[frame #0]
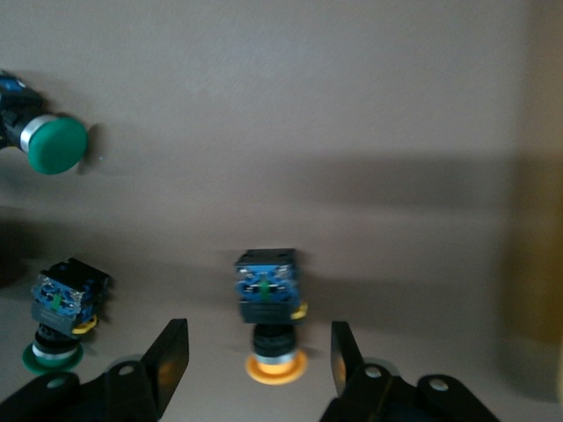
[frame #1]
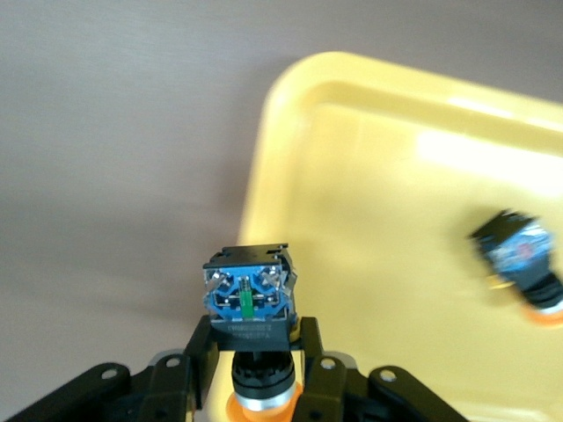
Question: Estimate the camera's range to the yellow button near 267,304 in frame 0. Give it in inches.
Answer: roughly 7.7 in

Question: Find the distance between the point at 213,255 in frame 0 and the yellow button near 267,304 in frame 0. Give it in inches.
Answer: roughly 2.1 in

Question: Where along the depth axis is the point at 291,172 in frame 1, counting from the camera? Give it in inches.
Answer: roughly 8.4 in

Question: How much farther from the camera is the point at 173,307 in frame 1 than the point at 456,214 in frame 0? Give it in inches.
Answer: 1.6 in

